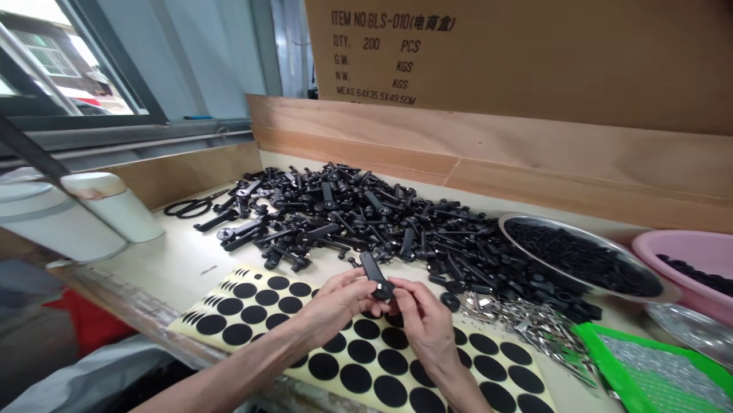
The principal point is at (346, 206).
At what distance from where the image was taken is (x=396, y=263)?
396mm

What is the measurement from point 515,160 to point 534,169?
2.17 inches

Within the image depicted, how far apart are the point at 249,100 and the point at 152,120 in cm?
27.9

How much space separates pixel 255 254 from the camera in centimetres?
39.2

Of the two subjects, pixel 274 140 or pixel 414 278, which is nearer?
pixel 414 278

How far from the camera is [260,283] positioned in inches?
12.54

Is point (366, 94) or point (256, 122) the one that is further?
point (256, 122)

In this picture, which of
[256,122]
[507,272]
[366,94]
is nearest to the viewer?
[507,272]

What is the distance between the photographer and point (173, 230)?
0.426 m

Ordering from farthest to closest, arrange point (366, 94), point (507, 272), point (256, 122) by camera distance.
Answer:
1. point (256, 122)
2. point (366, 94)
3. point (507, 272)

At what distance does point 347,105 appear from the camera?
19.17 inches

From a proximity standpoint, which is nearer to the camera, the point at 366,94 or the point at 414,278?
the point at 414,278

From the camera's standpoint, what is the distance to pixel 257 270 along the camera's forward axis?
0.345 metres

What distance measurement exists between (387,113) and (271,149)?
1.476 feet

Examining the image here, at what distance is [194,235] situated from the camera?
42.3 centimetres

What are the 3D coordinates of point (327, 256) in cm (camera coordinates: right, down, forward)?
(-4.2, 14.9, 39.7)

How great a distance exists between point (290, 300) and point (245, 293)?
0.260 ft

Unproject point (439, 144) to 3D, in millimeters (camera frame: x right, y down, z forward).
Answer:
(247, -216, 475)

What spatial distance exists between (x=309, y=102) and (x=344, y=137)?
0.155 metres

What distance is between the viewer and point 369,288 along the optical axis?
24.3 centimetres

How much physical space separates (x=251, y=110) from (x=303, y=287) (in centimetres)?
72.7

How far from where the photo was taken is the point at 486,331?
0.962ft

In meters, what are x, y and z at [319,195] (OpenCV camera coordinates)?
(-0.077, -0.040, 0.503)
